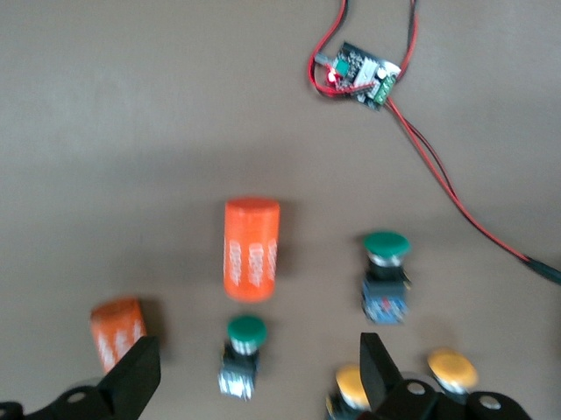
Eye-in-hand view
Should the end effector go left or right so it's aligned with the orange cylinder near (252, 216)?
left
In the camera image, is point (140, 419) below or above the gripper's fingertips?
Below
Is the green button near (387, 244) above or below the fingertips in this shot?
Above
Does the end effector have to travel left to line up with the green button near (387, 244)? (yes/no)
No
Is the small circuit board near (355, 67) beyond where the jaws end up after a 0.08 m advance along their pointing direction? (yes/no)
Yes
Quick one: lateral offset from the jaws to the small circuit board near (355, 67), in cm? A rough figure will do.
7 to the right
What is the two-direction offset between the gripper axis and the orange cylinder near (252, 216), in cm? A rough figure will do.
1 to the left; 5 up
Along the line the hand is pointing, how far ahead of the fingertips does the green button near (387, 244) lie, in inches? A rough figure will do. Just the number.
5
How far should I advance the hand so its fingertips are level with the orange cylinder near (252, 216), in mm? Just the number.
113
